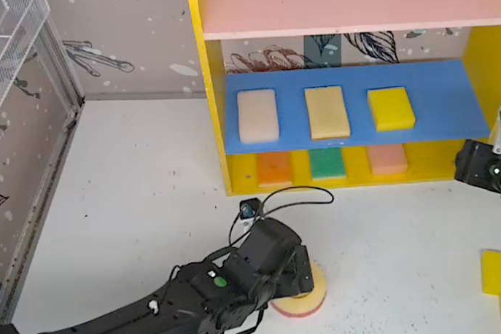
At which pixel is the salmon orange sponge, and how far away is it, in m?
(386, 160), 1.067 m
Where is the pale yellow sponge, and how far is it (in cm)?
(329, 117), 98.0 cm
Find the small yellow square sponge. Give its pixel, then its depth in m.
(391, 108), 0.985 m
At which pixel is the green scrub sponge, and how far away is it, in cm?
(325, 163), 107.8 cm
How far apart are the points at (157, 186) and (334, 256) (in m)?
0.39
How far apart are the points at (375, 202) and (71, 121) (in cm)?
72.4
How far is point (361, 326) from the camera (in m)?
0.89
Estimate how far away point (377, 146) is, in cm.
109.6
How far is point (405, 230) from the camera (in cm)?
101.3
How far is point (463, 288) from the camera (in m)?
0.94
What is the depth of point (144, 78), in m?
1.23
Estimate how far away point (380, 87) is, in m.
1.01
